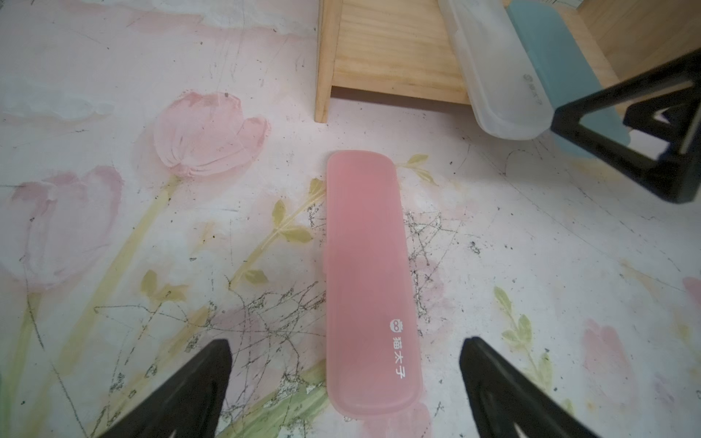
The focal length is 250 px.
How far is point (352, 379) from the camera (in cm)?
18.0
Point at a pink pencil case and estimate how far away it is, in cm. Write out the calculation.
Pixel: (369, 280)
Endpoints: (326, 301), (413, 290)
Span in pixels = √((413 - 326)² + (301 - 290)²) = 88 px
Real span ≈ 7.7 cm
Depth = focal length × real span / span in pixels = 250 × 7.7 / 88 = 21.9 cm
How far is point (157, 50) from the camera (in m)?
0.290
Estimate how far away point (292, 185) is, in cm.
25.2
